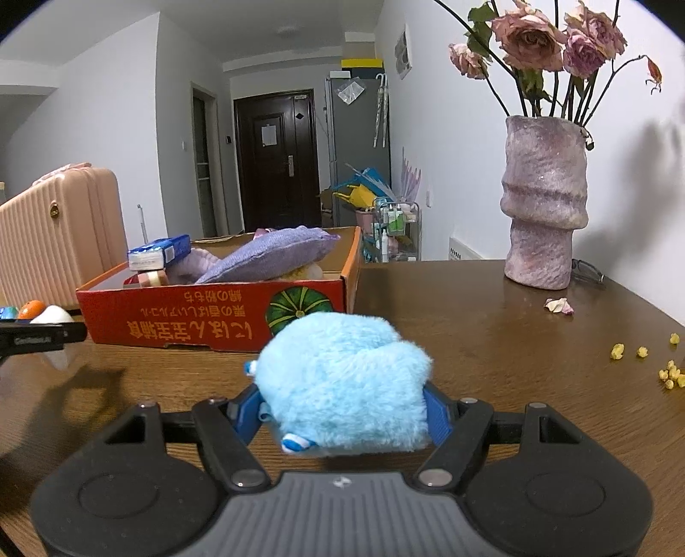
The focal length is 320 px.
Prompt: Distance from the purple vase @ (542, 202) to the light blue plush toy @ (343, 381)?
1: 0.2 m
2: 1.1 m
3: 0.6 m
4: 0.4 m
Response: 4

Prompt: How far from the point at (261, 53) is the point at (368, 151)?
1: 1.5 m
2: 2.5 m
Response: 2

Prompt: is the light blue plush toy @ (343, 381) more distant from the lens than the purple vase @ (542, 202)
1: No
2: Yes
Response: 1

Prompt: Report the depth value at the point at (160, 184).
1: 1.2 m
2: 2.3 m
Response: 2

Prompt: camera to the point at (217, 73) distance pls
1: 1.5 m
2: 2.2 m
3: 3.2 m
4: 1.0 m
Response: 3

Prompt: The point at (370, 182) to the point at (160, 184), how far?
1: 0.8 m
2: 0.4 m
3: 0.2 m
4: 1.8 m
Response: 4

Prompt: Determine whether the point at (311, 290) or the point at (370, 182) is closer to the camera.
1: the point at (370, 182)
2: the point at (311, 290)
Response: 2

Prompt: What is the depth value of the point at (368, 151)?
1: 2.7 m
2: 1.1 m
3: 4.1 m
4: 1.7 m
Response: 1

